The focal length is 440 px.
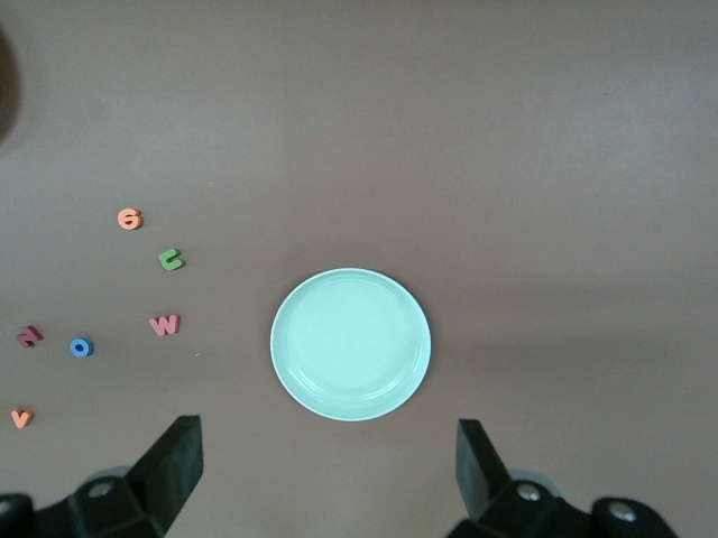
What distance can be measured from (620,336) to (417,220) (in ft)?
0.979

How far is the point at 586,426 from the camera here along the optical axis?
0.568 metres

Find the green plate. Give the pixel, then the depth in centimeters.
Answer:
(350,343), 55.4 centimeters

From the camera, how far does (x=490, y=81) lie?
0.498 meters

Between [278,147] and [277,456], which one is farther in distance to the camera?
[277,456]

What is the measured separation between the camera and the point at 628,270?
53.0 centimetres

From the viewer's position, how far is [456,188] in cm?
52.1

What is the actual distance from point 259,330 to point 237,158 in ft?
0.709

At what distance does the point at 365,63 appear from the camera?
0.499 meters

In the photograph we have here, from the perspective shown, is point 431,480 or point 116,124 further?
point 431,480

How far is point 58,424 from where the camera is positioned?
23.38 inches

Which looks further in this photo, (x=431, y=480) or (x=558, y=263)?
(x=431, y=480)

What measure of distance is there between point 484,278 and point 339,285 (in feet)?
0.589

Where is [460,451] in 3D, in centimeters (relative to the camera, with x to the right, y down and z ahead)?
(3.3, 6.0, 14.5)

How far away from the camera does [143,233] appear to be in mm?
543

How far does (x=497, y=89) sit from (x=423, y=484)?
51.7 cm

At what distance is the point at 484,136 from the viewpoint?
1.671 ft

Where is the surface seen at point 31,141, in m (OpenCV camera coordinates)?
(-0.405, -0.159, 0.528)
